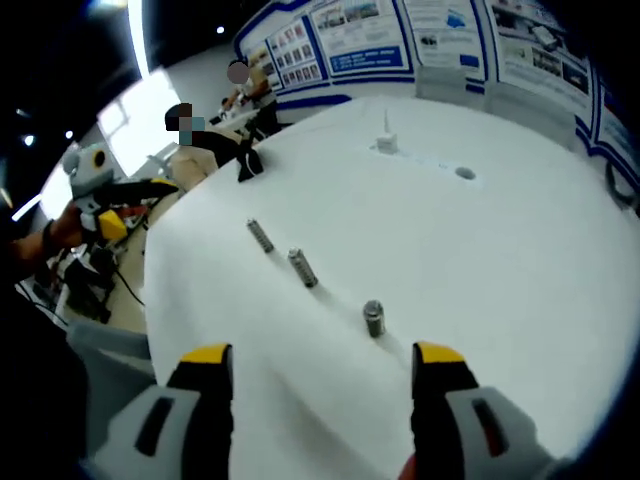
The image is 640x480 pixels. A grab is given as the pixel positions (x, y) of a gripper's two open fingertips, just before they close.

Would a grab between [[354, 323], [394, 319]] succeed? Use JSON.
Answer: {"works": true}

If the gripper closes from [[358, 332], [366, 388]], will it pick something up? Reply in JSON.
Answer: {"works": false, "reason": "finger_hits_object"}

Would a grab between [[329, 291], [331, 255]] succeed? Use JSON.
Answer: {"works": false, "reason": "misses"}

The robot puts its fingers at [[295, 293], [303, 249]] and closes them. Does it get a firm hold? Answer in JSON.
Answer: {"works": true}

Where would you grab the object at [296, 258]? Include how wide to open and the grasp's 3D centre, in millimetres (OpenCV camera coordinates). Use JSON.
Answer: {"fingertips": [[288, 279], [318, 261]], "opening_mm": 37, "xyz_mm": [-21, 24, 220]}

